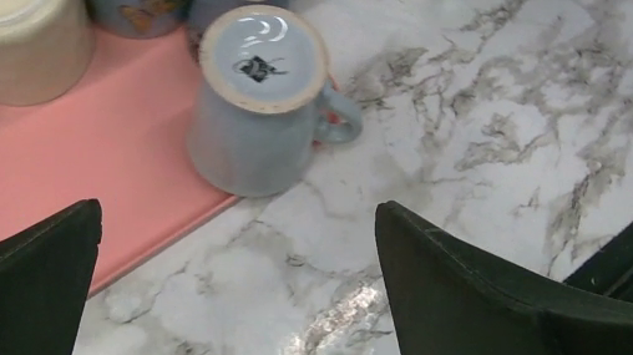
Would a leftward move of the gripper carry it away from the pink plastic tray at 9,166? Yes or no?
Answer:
no
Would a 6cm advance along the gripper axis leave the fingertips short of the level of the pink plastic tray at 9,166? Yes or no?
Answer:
yes
